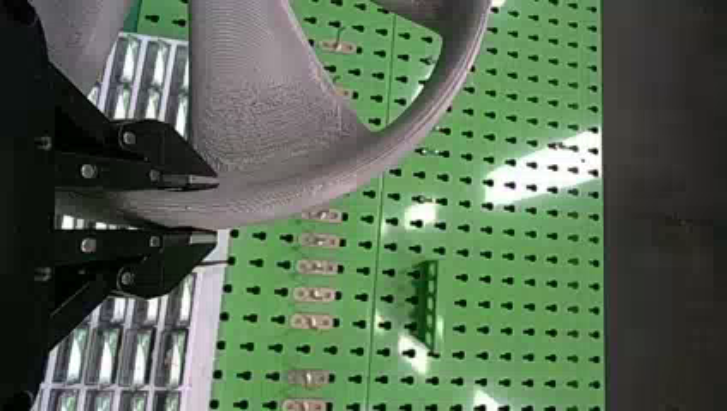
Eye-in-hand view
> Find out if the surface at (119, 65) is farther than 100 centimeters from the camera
no
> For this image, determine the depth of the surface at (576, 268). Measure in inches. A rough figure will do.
31 inches
